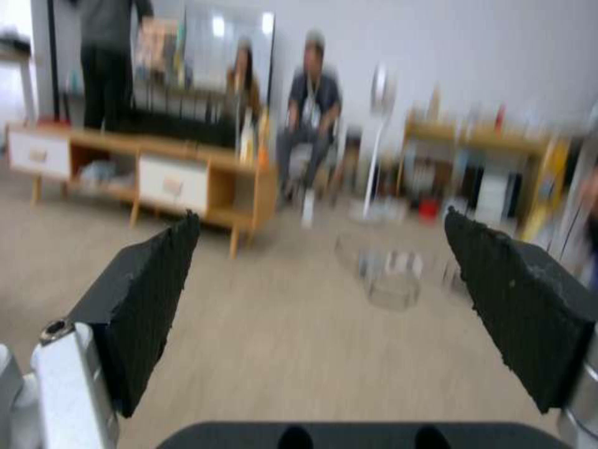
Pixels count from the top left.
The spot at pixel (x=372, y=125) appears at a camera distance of 415.2 cm.
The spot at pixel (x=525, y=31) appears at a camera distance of 361.1 cm.
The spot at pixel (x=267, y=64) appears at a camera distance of 426.3 cm.
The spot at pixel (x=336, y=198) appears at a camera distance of 334.8 cm.
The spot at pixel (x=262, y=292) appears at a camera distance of 135.3 cm.
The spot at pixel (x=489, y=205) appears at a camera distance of 319.7 cm.
